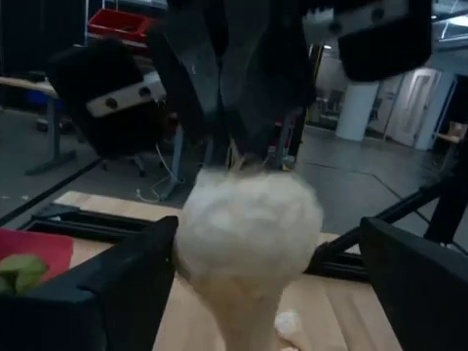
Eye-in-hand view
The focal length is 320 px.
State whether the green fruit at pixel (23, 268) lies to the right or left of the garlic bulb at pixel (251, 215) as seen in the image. left
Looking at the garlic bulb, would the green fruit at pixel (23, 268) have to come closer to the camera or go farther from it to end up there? closer
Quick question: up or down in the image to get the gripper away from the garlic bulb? down
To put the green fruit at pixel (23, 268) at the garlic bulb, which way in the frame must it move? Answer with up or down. up
